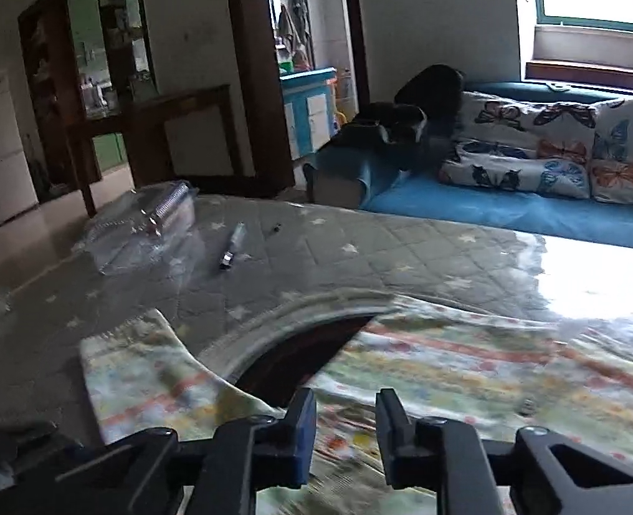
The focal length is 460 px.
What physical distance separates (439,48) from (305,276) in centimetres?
188.1

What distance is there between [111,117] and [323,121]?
6.092 ft

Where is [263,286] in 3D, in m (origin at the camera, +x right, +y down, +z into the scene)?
(-0.062, 0.034, 0.538)

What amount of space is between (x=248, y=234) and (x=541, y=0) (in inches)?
101.95

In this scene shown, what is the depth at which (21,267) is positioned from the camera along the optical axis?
2670 millimetres

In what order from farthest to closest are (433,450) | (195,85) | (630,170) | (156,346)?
(195,85) → (630,170) → (156,346) → (433,450)

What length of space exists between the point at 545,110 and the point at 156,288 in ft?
5.58

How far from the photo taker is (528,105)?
67.85 inches

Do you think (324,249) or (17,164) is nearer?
(324,249)

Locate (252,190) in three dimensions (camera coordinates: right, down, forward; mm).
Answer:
(-432, -448, 3055)

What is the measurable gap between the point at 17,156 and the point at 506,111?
4264 millimetres

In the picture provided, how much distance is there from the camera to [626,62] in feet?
6.45

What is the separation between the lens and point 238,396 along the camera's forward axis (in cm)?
35.9

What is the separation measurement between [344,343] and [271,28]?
277.6 cm

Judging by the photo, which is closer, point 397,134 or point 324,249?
point 324,249

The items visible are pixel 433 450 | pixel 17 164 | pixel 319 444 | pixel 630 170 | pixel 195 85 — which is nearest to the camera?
pixel 433 450

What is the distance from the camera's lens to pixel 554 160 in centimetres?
162.9

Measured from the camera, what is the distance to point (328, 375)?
380 mm

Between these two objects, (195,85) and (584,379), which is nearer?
(584,379)

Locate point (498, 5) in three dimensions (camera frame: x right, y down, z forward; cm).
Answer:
(80.7, -117.2, 177.7)

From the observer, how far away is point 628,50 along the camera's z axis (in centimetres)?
193.6

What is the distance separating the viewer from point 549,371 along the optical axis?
0.33 m

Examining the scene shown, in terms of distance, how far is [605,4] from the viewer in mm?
2016
